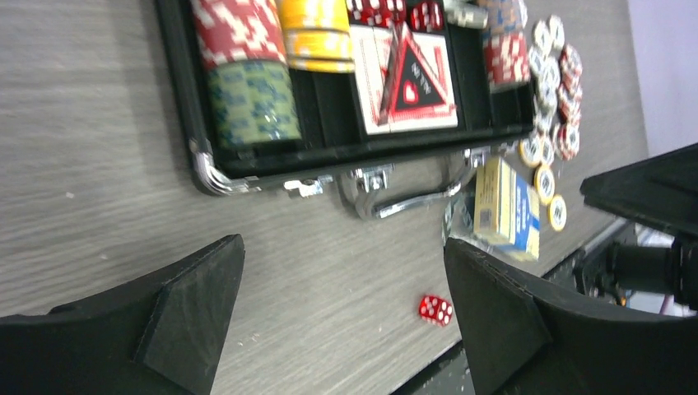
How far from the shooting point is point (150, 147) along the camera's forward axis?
0.564 feet

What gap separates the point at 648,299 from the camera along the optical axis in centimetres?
48.9

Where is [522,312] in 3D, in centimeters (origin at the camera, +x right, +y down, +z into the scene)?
(4.0, 2.6, 8.1)

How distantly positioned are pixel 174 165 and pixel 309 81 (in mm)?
92

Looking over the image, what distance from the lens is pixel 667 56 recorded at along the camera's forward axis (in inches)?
23.43

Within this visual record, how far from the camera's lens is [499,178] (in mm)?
290

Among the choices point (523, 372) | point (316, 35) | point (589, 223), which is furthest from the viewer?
point (589, 223)

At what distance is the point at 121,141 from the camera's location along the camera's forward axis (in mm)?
165

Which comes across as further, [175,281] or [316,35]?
[316,35]

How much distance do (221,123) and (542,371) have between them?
14.7 centimetres

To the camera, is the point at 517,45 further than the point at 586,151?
No

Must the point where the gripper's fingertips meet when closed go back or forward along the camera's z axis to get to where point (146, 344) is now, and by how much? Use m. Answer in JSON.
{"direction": "back", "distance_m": 0.072}

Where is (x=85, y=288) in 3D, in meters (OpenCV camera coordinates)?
(-0.116, 0.039, 0.154)

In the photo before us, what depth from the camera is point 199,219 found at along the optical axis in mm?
184

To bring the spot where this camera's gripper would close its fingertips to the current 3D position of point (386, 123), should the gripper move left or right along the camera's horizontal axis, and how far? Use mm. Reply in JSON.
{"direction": "right", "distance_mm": 27}

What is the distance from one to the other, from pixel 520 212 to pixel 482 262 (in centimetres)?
23.2

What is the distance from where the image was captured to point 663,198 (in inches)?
8.74

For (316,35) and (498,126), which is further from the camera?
(498,126)

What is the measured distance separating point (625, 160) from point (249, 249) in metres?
0.618

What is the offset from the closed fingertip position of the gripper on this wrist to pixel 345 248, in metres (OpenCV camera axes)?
(0.001, 0.015, 0.087)

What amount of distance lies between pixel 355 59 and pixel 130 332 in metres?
0.188

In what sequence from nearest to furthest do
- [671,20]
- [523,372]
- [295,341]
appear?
[523,372] < [295,341] < [671,20]

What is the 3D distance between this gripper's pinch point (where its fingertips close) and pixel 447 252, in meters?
0.043

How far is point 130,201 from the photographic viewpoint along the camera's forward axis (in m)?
0.166

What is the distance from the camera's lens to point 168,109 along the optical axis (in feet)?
0.581

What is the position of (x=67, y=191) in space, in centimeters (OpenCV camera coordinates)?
(-12.2, -0.3, 15.2)

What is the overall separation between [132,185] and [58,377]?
0.128m
